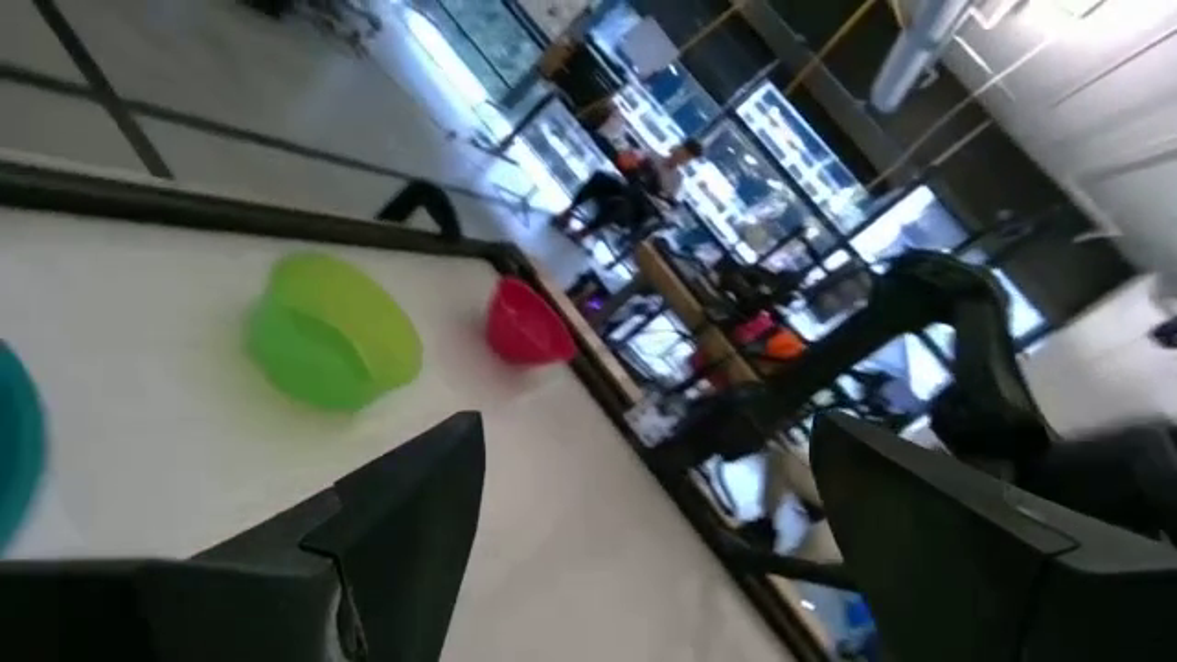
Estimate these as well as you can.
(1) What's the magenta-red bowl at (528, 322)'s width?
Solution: 98 millimetres
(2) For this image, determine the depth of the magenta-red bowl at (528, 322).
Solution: 683 millimetres
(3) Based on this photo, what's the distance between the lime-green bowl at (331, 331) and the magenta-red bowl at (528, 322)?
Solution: 288 millimetres
